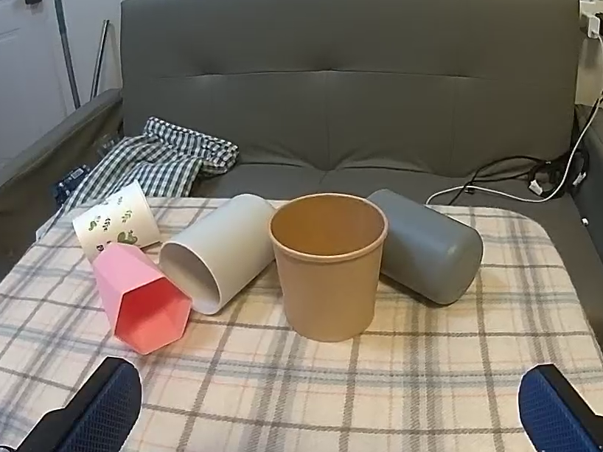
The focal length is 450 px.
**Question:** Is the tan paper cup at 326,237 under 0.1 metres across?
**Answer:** yes

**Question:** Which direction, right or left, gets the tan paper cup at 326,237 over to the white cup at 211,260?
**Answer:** left

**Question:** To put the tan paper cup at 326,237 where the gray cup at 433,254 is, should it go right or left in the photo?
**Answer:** right

